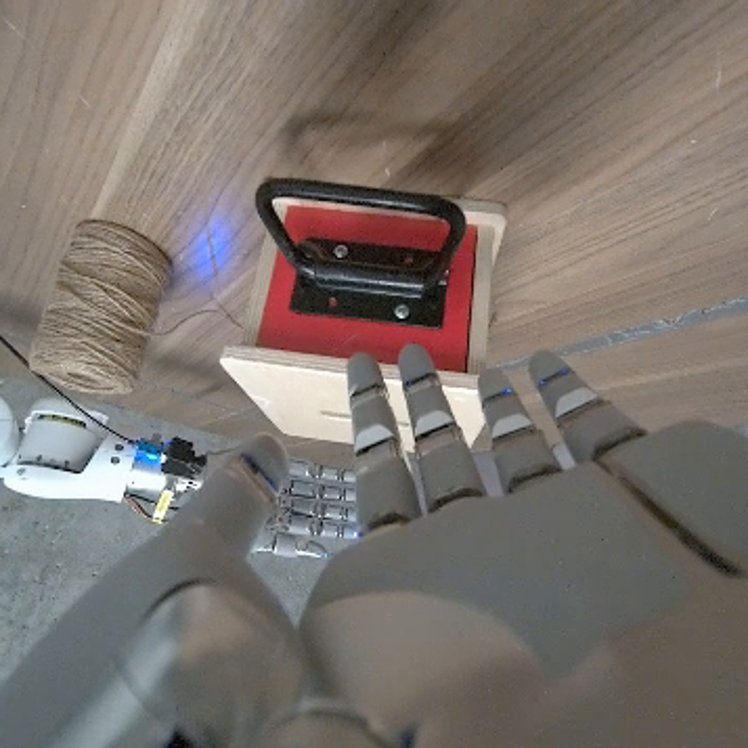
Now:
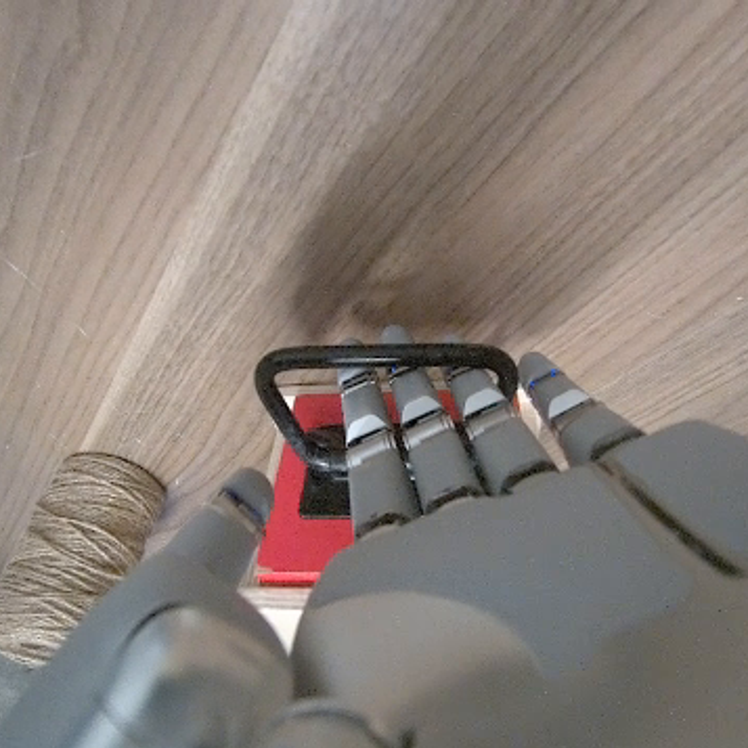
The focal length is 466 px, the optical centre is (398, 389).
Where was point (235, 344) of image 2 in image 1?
[230, 131]
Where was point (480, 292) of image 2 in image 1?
[458, 107]
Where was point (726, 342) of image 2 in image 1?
[676, 182]
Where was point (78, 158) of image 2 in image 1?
out of view
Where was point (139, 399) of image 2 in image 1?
[142, 174]
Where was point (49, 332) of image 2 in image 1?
[52, 97]
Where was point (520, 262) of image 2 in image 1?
[497, 81]
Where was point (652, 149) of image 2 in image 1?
out of view
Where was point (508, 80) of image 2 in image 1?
out of view
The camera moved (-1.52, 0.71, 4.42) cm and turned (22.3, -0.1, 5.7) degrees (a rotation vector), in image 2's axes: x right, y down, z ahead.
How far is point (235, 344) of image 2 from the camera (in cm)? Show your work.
Same point in image 1: (230, 131)
Lens distortion: small, but non-square pixels can throw off triangulation
Depth by eye ≈ 23.3 cm
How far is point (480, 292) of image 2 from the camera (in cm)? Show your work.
Same point in image 1: (458, 107)
Lens distortion: small, but non-square pixels can throw off triangulation
Depth by eye ≈ 20.4 cm
